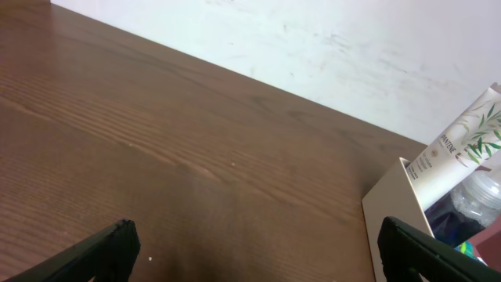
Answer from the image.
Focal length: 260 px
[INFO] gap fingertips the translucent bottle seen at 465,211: 293 millimeters
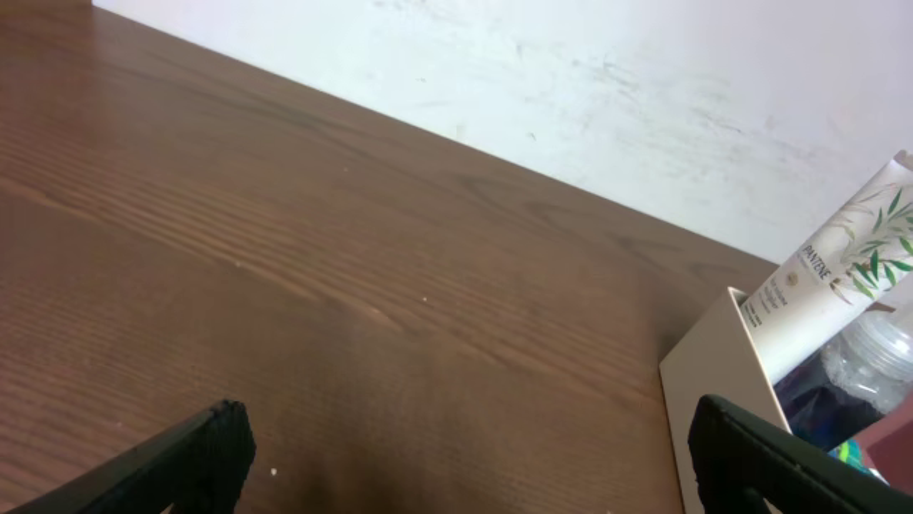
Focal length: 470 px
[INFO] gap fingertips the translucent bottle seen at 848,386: 293 millimeters
